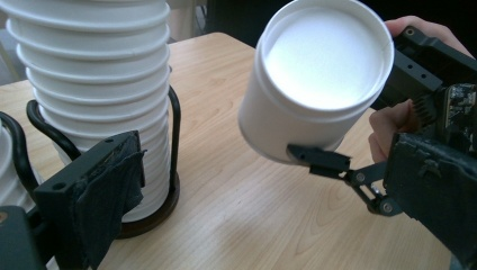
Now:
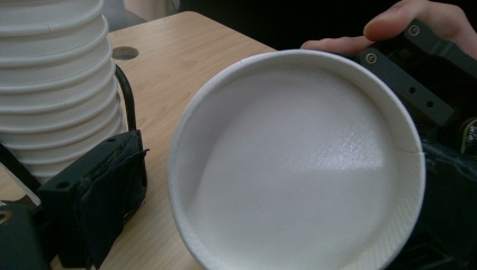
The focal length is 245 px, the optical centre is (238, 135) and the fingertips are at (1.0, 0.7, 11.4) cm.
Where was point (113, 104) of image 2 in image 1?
[163, 117]
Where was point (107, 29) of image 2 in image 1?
[168, 54]
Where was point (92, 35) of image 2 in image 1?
[159, 59]
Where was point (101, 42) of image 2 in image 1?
[164, 64]
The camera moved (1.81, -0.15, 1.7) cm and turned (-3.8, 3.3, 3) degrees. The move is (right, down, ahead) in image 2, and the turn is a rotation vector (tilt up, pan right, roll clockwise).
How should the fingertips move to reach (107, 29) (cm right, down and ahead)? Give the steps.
In image 1: (168, 54)
Lens distortion: small
Corrected for the turn = (168, 54) rotated by (3.8, -3.3, -3) degrees = (146, 38)
Shift in x = 146 - 107 = 39 px
Pixels from centre = 146 - 238 = -92 px
Depth = (focal length · move right - pixels from centre · move ahead) / shift = (245 · 1.81 - (-92) · 1.7) / 39 = (443.45 - (-156.4)) / 39 = 599.85 / 39 = 15.4 cm
Right of the camera = (x - centre x) · depth / focal length = (107 - 238) · 15.4 / 245 = -8.2 cm
Down from the camera = (y - centre y) · depth / focal length = (29 - 135) · 15.4 / 245 = -6.7 cm
From the fingertips = (right, down, depth) - fingertips = (-8.2, -6.7, 15.4) - (1.0, 0.7, 11.4) = (-9.2, -7.4, 4.0) cm
Would the fingertips close on that exact spot? no
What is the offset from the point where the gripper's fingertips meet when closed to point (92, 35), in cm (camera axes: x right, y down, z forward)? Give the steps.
In image 1: (159, 59)
Lens distortion: small
Corrected for the turn = (159, 59) rotated by (3.8, -3.3, -3) degrees = (137, 44)
Shift in x = 137 - 92 = 45 px
Pixels from centre = 137 - 238 = -101 px
Depth = (focal length · move right - pixels from centre · move ahead) / shift = (245 · 1.81 - (-101) · 1.7) / 45 = (443.45 - (-171.7)) / 45 = 615.15 / 45 = 13.7 cm
Right of the camera = (x - centre x) · depth / focal length = (92 - 238) · 13.7 / 245 = -8.2 cm
Down from the camera = (y - centre y) · depth / focal length = (35 - 135) · 13.7 / 245 = -5.6 cm
From the fingertips = (right, down, depth) - fingertips = (-8.2, -5.6, 13.7) - (1.0, 0.7, 11.4) = (-9.2, -6.3, 2.3) cm
Would the fingertips close on that exact spot? no
